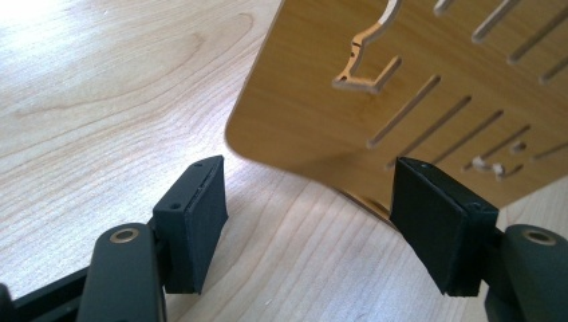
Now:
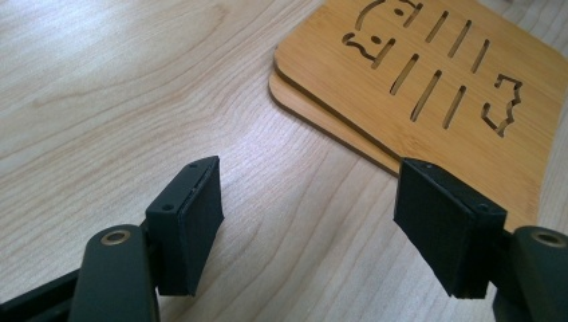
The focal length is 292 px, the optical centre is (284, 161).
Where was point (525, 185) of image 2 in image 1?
hidden
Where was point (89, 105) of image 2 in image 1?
[72, 118]
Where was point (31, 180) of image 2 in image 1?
[13, 186]
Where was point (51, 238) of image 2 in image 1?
[33, 240]
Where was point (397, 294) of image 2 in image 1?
[339, 290]
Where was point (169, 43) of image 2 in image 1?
[150, 65]
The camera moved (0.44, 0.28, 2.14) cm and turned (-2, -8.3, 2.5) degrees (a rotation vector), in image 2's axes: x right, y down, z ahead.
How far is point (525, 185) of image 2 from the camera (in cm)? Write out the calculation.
Same point in image 1: hidden, so can't triangulate
Depth by eye ≈ 13.4 cm
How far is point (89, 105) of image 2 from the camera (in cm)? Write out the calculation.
Same point in image 1: (72, 118)
Lens distortion: small
With the camera's turn undone = (72, 118) rotated by (2, 8.3, -2.5) degrees = (128, 119)
Shift in x = 128 − 89 = 39 px
Pixels from centre = 128 − 284 = -156 px
Depth = (focal length × move right − pixels from centre × move ahead) / shift = (292 × 0.44 − (-156) × 2.14) / 39 = (128.48 − (-333.84)) / 39 = 462.32 / 39 = 11.9 cm
